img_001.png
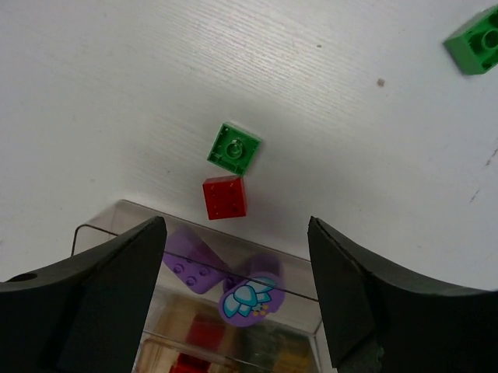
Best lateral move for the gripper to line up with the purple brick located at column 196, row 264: left.
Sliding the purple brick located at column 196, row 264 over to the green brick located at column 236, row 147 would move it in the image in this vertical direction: up.
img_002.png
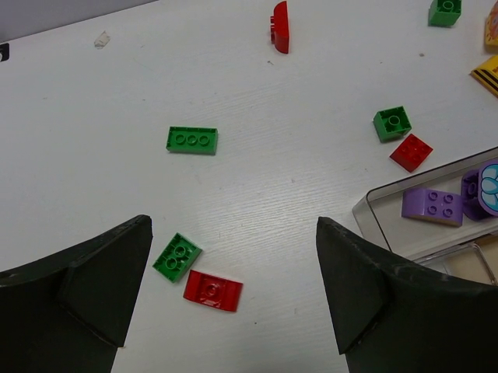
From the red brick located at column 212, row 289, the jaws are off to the right as seen in the photo.
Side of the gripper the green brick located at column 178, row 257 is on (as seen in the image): left
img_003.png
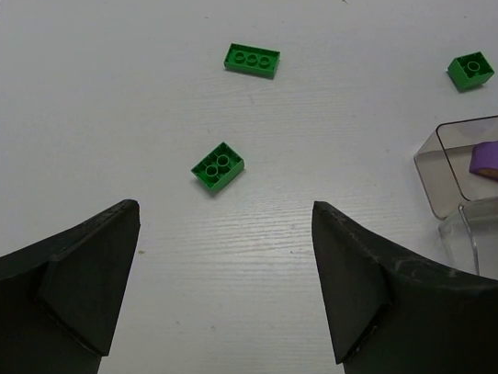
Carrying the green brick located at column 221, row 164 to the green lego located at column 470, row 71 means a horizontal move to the right in the frame.
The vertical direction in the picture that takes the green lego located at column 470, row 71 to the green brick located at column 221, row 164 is down.
